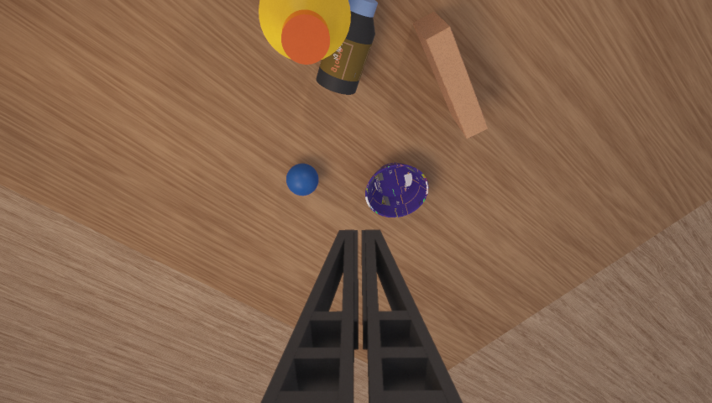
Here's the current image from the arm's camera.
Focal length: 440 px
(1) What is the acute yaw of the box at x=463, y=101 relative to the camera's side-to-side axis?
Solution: 63°
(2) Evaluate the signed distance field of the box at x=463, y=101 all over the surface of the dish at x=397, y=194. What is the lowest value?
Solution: 70 mm
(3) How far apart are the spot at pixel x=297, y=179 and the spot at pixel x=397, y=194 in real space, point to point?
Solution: 141 mm
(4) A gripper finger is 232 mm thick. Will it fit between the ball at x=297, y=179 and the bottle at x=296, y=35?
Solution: No
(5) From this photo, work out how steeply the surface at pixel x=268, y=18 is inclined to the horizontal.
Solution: 63°
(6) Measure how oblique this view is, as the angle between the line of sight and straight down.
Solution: 36°
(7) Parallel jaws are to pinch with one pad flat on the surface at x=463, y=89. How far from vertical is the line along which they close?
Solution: 0°
